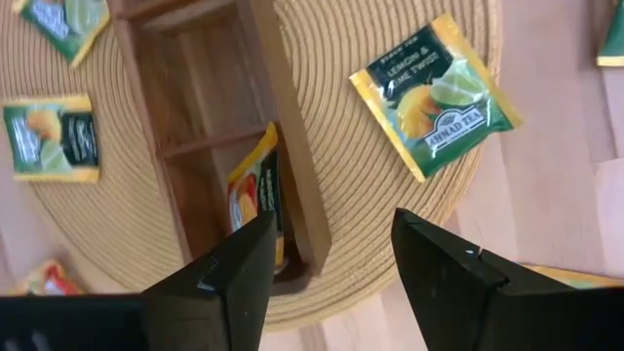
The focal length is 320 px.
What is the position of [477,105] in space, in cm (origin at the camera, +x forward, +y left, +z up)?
(17.6, -9.3, 3.7)

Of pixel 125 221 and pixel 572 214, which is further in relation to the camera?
pixel 125 221

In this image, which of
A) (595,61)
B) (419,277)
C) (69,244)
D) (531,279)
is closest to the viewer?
(531,279)

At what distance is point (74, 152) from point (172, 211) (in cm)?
12.5

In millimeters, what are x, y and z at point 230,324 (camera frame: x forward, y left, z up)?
(62, 16, -30)

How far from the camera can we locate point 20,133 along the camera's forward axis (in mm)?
242

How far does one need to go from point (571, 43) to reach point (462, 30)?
0.06 meters

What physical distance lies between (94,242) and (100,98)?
0.374 feet

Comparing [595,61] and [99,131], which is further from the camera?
[99,131]

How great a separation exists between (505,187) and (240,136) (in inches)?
6.22

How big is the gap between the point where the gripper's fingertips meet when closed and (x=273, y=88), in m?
0.08

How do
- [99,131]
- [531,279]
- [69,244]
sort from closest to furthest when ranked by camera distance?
[531,279] → [99,131] → [69,244]

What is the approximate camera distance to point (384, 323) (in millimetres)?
215

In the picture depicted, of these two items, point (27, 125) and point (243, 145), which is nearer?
point (243, 145)

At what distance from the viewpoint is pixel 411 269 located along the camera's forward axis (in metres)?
0.09

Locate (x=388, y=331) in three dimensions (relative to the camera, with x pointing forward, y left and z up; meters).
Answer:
(0.215, -0.054, -0.108)

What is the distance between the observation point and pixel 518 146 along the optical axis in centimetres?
18.4

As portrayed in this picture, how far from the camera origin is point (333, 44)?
0.20 meters

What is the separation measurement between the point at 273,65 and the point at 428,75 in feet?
0.29

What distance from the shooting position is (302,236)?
163mm

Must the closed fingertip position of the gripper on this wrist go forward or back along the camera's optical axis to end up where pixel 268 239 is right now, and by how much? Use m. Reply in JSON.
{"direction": "back", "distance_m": 0.019}

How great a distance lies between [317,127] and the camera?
205mm

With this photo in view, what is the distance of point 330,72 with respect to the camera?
0.652 ft

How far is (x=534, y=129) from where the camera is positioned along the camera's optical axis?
0.18 meters

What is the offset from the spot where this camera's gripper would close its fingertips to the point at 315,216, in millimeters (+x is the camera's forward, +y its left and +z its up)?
(74, 7, -7)

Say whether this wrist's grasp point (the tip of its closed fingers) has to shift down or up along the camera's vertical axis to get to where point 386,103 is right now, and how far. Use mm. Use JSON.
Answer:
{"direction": "up", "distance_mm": 60}

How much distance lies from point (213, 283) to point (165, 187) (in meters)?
0.13
